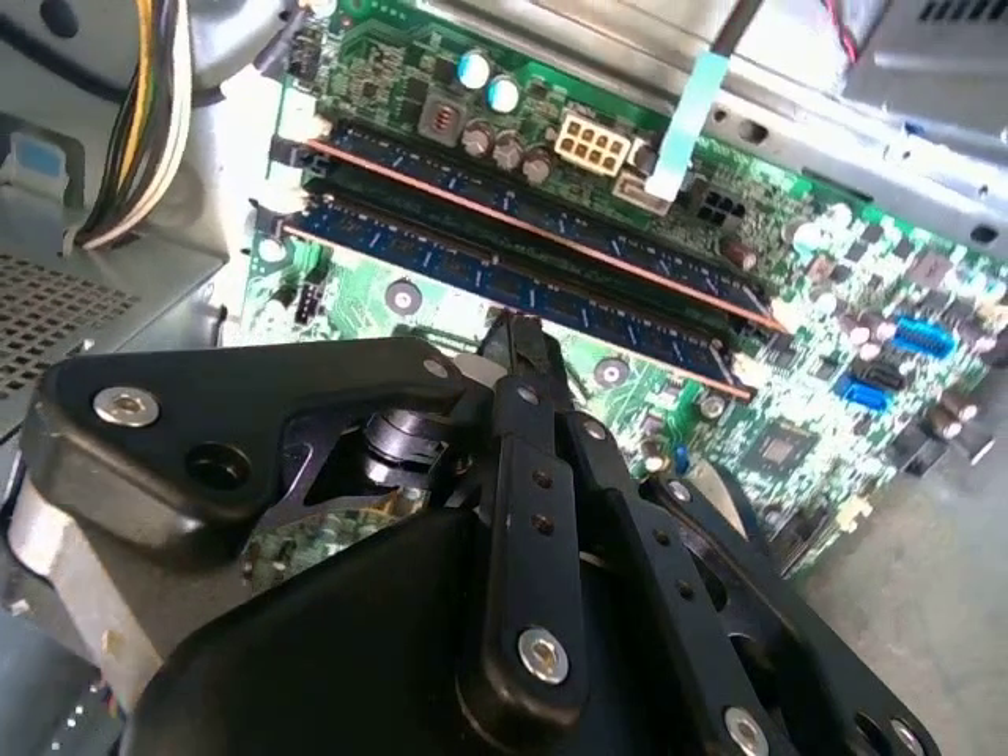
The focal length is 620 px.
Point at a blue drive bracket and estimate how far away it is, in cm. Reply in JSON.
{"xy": [701, 90], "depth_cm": 15.6}
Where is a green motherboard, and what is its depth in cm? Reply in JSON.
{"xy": [887, 314], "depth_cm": 20.2}
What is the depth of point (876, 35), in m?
0.170
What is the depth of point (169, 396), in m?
0.073
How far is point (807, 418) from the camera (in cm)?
22.2
